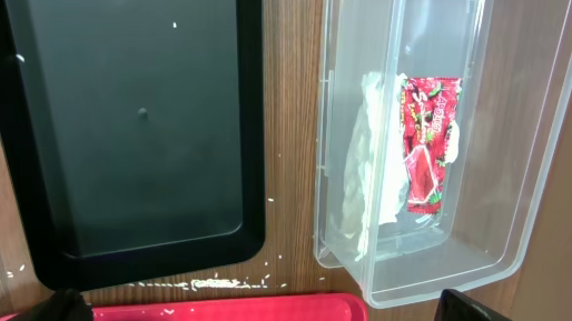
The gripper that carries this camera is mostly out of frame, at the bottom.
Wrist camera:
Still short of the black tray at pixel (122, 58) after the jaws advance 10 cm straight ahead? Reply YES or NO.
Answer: YES
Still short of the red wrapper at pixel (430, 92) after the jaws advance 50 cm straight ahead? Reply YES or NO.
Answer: NO
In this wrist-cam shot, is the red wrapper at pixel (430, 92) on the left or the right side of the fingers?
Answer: Confirmed: right.
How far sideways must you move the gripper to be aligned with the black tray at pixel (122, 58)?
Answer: Roughly 11 cm left for the black tray at pixel (122, 58).
